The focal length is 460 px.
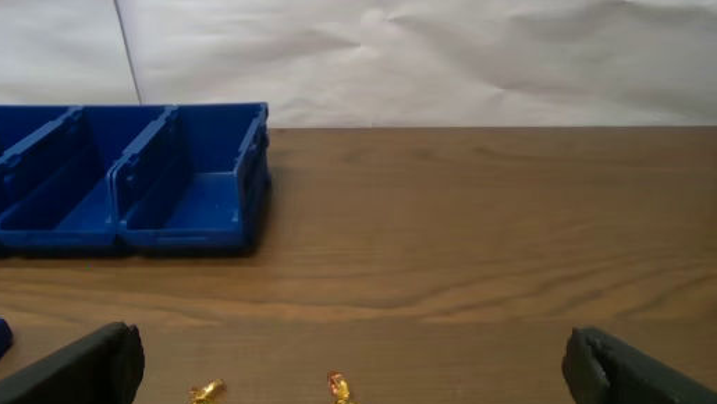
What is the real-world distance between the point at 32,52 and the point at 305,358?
0.537 m

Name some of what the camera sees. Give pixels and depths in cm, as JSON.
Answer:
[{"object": "creased white sheet", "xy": [474, 17], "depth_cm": 53.8}]

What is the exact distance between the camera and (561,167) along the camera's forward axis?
20.33 inches

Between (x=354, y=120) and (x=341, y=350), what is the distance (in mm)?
368

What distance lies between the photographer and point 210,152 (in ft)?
1.600

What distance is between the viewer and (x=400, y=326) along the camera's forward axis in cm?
32.0

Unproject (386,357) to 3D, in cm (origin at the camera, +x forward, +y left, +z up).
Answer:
(29.8, -1.8, -10.0)

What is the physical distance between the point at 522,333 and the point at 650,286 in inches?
4.79

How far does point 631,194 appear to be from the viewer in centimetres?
46.8

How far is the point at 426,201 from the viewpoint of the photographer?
0.458m

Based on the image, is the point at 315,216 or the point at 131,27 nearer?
the point at 315,216

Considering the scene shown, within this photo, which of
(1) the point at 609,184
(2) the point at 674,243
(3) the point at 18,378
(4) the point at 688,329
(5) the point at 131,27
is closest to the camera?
(3) the point at 18,378

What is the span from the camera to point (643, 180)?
0.490 metres

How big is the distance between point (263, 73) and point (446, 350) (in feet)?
1.360

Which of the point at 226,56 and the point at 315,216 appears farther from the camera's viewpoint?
the point at 226,56

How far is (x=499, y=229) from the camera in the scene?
1.369 feet

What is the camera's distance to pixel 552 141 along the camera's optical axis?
57.9 centimetres

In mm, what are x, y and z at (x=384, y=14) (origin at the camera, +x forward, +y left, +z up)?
(534, -31, 223)
